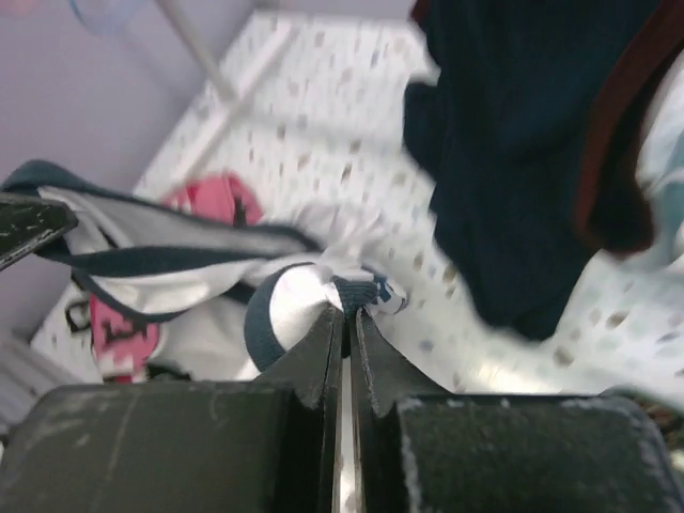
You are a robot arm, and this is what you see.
Measured from the camera, the spot at pixel (103, 261) is 20.6 cm away.
In the depth comparison of the spot at pixel (502, 487) and the spot at pixel (285, 156), the closer one is the spot at pixel (502, 487).
The spot at pixel (610, 28) appears at a camera distance of 21.3 cm.
As for the spot at pixel (518, 77) and the spot at pixel (187, 188), the farther away is the spot at pixel (187, 188).
The range from the camera to the spot at pixel (418, 112) is 57.7 cm.
